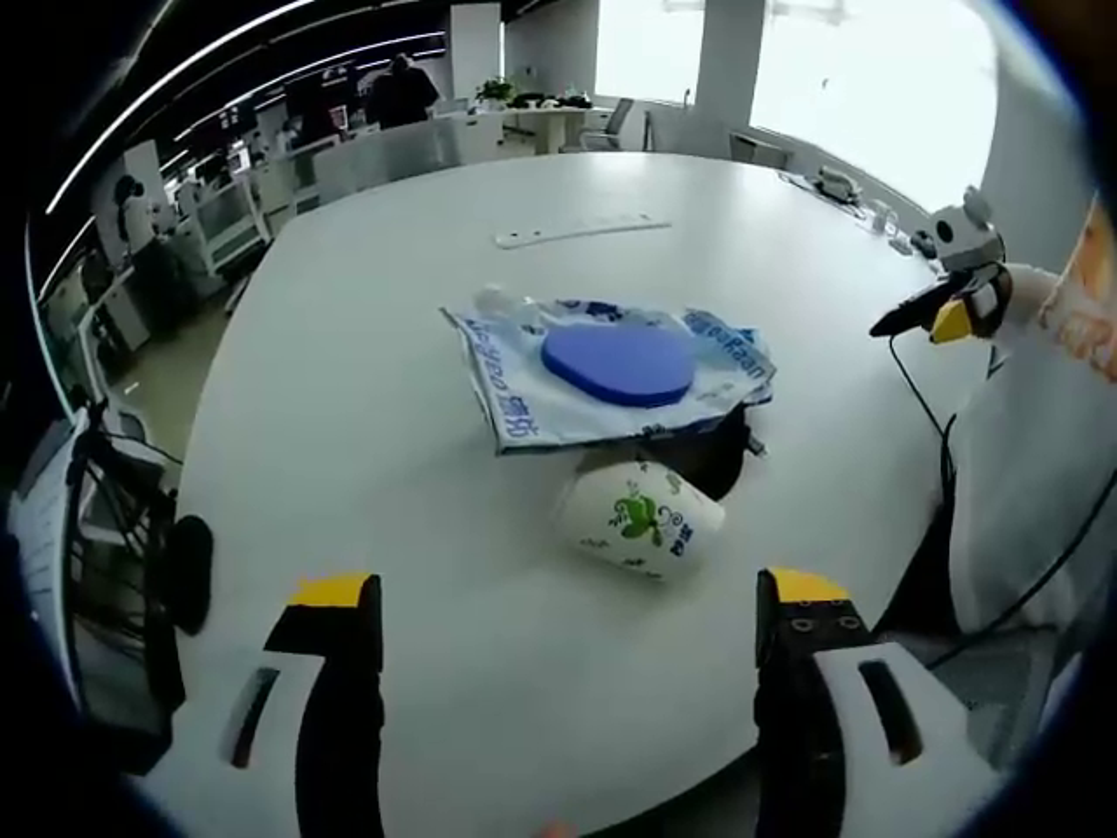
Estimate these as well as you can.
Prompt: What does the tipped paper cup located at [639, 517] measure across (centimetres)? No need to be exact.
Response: 6

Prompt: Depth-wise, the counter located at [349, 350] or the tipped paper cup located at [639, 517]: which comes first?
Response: tipped paper cup

